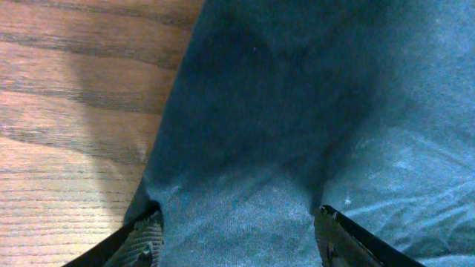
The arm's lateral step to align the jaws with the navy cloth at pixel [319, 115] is 3 centimeters right.
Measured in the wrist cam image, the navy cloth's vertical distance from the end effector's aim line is 4 centimeters up.
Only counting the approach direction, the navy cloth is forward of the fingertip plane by 1 centimeter.
